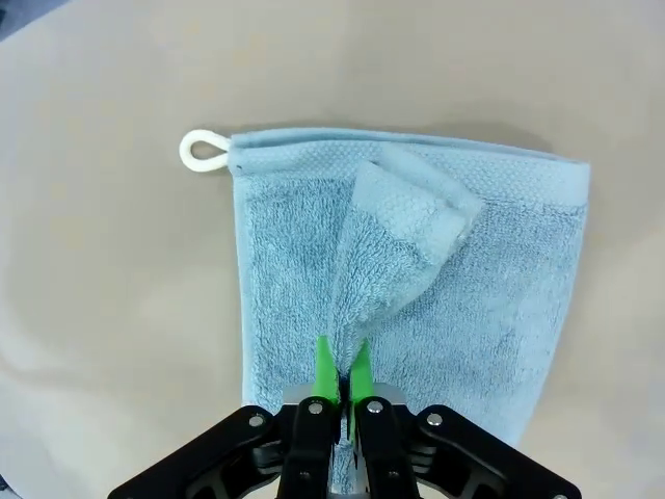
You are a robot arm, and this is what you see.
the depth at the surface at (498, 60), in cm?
15.3 centimeters
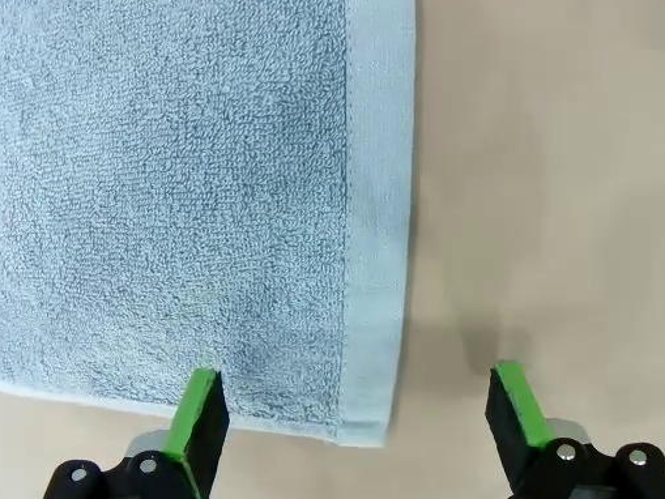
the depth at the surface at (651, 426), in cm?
15.3 centimeters
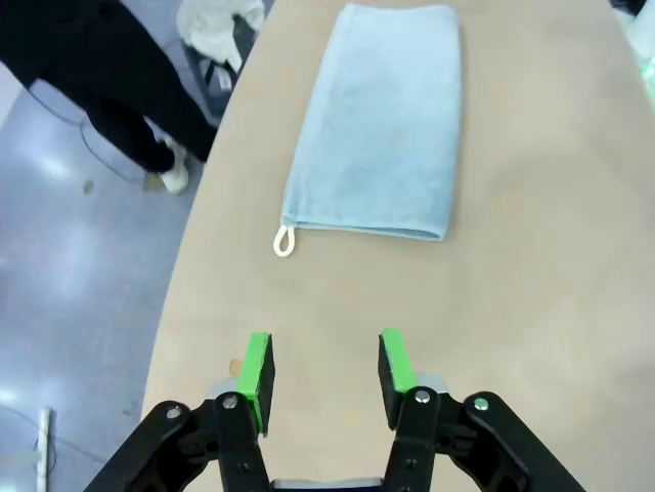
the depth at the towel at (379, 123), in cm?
40.1 centimeters
